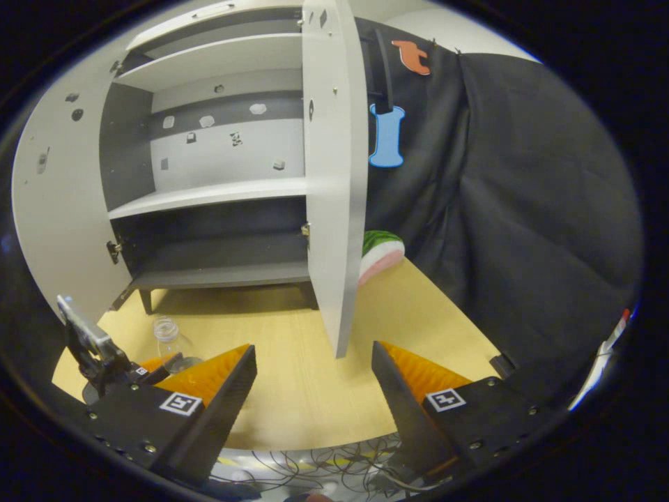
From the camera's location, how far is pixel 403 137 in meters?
0.67

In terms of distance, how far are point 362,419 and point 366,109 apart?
0.45 metres

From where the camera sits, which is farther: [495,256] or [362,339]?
[495,256]

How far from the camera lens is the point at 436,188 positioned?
765 millimetres

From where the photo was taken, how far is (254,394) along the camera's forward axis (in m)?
0.29

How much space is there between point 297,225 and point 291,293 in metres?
0.25

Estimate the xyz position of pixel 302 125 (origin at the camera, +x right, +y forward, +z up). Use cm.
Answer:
(-8.4, 55.5, 41.9)

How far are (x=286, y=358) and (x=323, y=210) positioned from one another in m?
0.31

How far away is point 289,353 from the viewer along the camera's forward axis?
383mm

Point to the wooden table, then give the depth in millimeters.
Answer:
(296,390), 306 millimeters

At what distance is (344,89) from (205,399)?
24.9 cm

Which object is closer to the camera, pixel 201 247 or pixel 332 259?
pixel 332 259

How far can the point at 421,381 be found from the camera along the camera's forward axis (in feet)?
0.30

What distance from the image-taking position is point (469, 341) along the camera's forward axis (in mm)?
409

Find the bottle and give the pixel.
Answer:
[171,341]

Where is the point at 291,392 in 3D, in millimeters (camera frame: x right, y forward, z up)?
(-66, 302, -272)

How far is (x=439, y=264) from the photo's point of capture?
3.052 ft

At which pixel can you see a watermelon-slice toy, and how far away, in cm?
(380, 255), 53.8 cm

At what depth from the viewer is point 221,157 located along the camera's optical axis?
1.729 feet

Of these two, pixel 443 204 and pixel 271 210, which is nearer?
pixel 271 210
